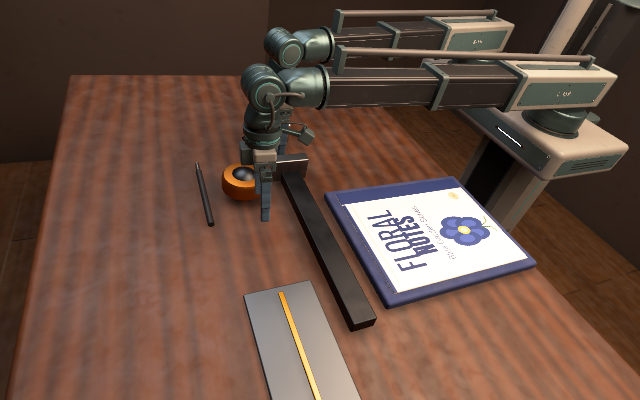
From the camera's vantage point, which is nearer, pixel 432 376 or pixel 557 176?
pixel 432 376

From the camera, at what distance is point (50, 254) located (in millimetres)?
645

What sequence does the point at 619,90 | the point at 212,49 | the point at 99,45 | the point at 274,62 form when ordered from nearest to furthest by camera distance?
1. the point at 274,62
2. the point at 99,45
3. the point at 212,49
4. the point at 619,90

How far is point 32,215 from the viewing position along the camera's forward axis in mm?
1602

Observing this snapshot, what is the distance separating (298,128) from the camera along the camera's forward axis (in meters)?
1.108

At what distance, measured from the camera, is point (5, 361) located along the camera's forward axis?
1164 mm

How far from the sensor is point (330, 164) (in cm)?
99.7

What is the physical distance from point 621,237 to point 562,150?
1719mm

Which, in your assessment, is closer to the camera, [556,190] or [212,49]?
[212,49]

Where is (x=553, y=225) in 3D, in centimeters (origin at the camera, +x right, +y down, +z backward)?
(142.0, 15.5, -220.6)

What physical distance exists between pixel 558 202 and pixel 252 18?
2205mm

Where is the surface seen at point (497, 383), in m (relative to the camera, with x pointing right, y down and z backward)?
(0.299, 0.309, -0.610)

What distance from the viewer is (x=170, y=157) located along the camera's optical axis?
90.1cm

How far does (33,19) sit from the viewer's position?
1.471 metres

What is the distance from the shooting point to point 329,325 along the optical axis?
628 mm

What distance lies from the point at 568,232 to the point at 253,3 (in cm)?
218.3

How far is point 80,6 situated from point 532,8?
2.604 meters

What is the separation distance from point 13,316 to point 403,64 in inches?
108.42

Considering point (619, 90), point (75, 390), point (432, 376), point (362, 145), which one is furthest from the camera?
point (619, 90)

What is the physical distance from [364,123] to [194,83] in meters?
0.580

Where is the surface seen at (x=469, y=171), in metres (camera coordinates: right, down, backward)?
(0.589, -0.112, -1.429)

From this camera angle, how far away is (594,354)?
0.686m
